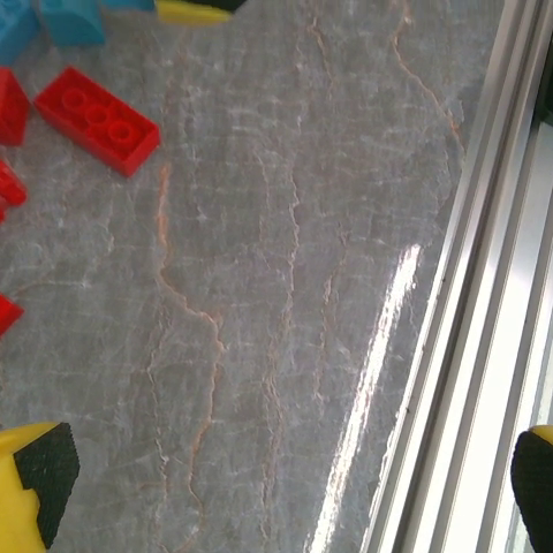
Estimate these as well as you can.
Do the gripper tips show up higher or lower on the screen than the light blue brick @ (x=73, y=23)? lower
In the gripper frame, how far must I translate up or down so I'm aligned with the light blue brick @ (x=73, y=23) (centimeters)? 9.2 cm up
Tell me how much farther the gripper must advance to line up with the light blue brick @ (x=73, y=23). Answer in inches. 9.6 in
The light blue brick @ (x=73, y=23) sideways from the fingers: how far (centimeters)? 13.8 cm left
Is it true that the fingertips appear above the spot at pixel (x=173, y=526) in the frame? yes
